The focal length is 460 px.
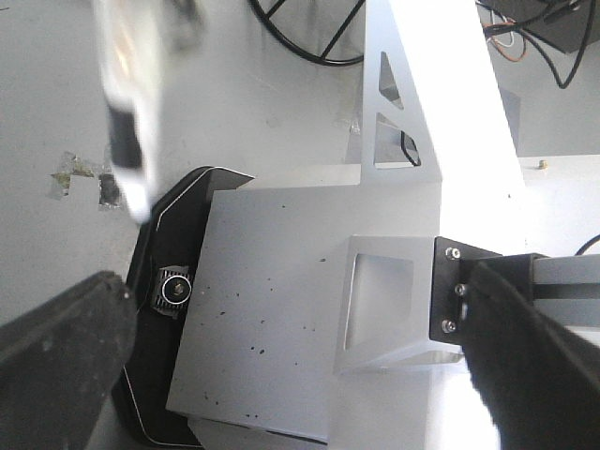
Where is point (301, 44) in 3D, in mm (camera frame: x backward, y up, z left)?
(-1254, 434, -2)

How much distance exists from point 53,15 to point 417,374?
0.964 m

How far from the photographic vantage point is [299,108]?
1.209 metres

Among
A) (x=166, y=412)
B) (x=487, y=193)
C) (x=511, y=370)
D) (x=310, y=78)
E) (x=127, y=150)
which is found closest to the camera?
(x=511, y=370)

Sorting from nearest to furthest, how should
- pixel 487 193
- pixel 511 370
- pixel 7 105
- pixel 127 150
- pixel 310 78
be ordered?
pixel 511 370 < pixel 127 150 < pixel 487 193 < pixel 7 105 < pixel 310 78

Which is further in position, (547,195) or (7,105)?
(7,105)

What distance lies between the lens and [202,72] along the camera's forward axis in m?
1.092

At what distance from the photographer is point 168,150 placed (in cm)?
101.0

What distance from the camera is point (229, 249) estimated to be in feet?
2.460

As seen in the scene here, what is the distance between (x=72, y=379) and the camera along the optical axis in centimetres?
8.2

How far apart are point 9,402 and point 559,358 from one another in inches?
3.20

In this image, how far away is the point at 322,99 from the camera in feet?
4.102

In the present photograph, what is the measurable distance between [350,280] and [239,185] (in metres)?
0.472

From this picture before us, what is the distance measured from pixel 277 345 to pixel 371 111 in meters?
0.315

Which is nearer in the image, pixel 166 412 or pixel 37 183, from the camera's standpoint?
pixel 166 412

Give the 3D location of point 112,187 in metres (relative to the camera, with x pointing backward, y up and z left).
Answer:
(-0.938, 0.035, 0.381)

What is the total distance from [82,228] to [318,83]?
698 mm

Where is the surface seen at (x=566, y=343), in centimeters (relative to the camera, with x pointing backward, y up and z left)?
(-7.1, -2.1, -4.0)

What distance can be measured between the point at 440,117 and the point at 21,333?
41.9cm

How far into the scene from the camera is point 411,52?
1.302ft

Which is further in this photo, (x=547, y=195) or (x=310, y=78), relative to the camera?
(x=310, y=78)

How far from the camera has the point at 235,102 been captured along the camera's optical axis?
1119 mm

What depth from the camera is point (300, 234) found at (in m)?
0.623
